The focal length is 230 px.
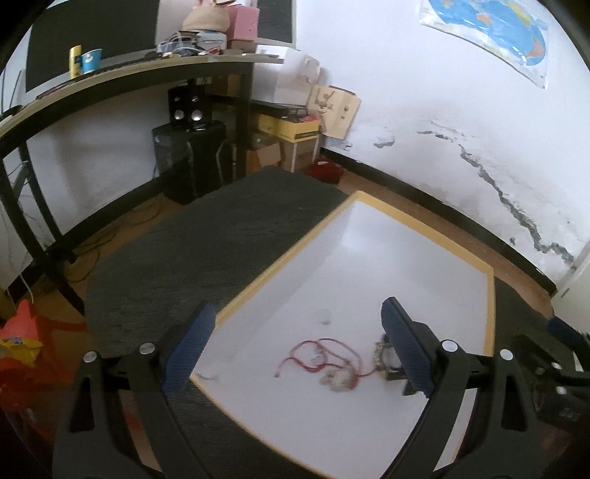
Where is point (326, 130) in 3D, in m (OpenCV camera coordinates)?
(0.205, -0.712, 1.365)

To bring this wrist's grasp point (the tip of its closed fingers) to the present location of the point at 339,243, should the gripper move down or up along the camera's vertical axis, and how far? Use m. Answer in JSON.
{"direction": "up", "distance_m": 0.028}

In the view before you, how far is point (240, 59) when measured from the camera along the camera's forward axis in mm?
552

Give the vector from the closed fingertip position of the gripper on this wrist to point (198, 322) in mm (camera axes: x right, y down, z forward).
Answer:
(-43, 3, -40)

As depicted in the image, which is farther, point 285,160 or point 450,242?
point 285,160

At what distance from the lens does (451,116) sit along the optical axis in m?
1.009

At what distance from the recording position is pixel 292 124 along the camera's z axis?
1.097 metres

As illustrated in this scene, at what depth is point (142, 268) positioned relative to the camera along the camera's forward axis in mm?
288

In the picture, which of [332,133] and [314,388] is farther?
[332,133]

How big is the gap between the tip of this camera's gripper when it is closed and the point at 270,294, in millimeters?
92

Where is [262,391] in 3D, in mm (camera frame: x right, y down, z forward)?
(-35, 162, 199)

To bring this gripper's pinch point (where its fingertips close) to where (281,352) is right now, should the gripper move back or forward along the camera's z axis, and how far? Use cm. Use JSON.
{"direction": "forward", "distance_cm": 10.6}

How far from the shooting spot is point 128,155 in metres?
0.843

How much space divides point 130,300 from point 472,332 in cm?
45.6

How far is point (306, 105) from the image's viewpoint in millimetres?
1381

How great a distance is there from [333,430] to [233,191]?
0.452 m

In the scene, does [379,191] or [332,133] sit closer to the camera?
[332,133]

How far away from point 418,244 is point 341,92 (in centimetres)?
130.4

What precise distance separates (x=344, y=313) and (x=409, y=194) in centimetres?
144.5

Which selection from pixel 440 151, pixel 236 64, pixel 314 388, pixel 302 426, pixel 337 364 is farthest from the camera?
pixel 440 151

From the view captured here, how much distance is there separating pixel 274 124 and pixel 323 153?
61.3cm

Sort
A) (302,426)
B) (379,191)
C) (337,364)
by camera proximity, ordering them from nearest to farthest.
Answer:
(302,426), (337,364), (379,191)

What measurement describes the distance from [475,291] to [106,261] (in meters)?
0.583

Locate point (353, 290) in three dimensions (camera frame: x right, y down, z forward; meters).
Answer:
(0.084, 0.075, 0.313)

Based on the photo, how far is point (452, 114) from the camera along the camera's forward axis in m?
0.996

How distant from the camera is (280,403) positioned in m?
0.192

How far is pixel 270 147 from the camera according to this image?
43.26 inches
